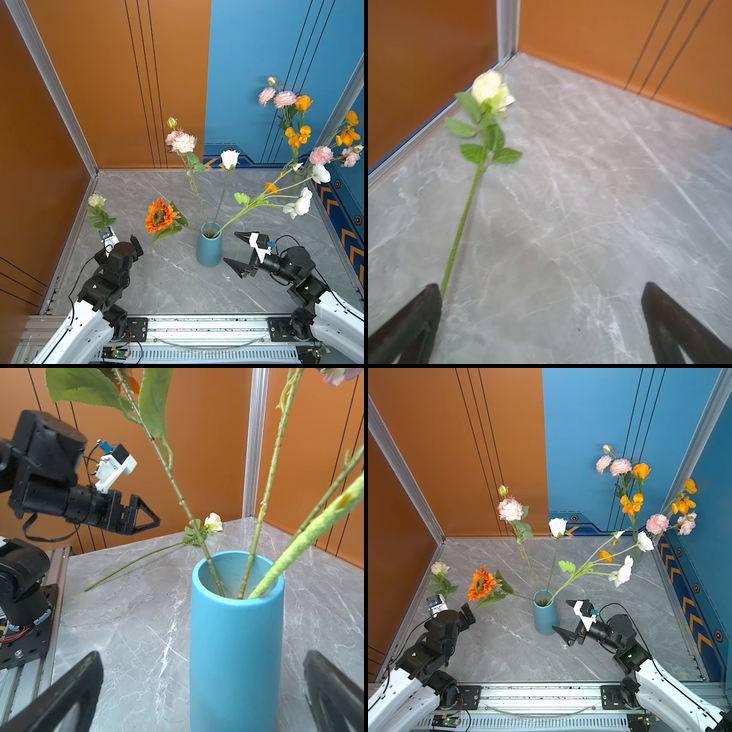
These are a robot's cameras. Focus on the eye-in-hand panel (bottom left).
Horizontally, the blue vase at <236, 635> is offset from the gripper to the right.
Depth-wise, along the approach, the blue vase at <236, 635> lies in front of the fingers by 4 cm.
